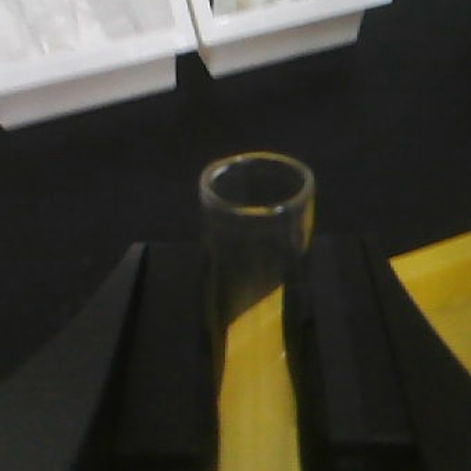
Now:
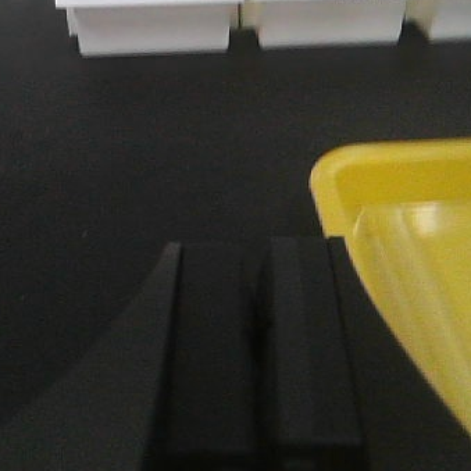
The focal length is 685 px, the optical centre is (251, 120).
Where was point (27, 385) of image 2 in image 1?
out of view
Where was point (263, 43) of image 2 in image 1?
[4, 124]
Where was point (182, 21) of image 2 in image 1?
out of view
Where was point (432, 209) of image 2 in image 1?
hidden
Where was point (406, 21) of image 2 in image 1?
[182, 50]
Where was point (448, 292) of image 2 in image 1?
out of view
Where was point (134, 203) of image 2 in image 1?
out of view
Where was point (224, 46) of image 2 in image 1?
out of view
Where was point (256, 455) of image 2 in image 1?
on the gripper
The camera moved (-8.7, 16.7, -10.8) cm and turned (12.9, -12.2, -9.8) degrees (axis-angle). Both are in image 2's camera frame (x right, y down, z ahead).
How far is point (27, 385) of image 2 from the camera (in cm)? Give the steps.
Match in image 1: out of view, so can't triangulate
Depth ~ 30.6 cm
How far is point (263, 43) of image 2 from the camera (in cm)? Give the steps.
Match in image 1: (4, 124)
Lens distortion: small
Corrected for the turn = (4, 124) rotated by (-12.9, 12.2, 9.8) degrees = (146, 247)
Parallax in y = 247 - 43 = 204 px
Pixels from centre = 247 - 120 = 127 px
Depth = (focal length * move down - pixels from centre * move ahead) / parallax = (685 * 16.7 - 127 * (-10.8)) / 204 = (11439.5 - (-1371.6)) / 204 = 12811.1 / 204 = 62.8 cm
